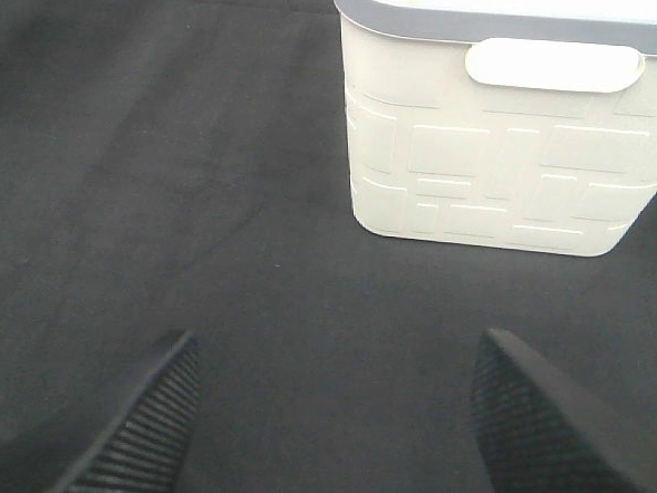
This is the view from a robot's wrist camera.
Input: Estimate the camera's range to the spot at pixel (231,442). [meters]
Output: 0.363 meters.
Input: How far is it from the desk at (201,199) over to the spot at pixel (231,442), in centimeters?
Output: 21.5 centimeters.
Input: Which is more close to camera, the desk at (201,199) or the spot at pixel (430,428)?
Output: The spot at pixel (430,428).
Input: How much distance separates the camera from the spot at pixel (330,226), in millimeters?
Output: 470 millimeters.
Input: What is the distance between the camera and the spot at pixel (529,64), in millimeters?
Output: 304 millimeters.
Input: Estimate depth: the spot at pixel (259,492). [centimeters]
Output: 34.5 centimeters.
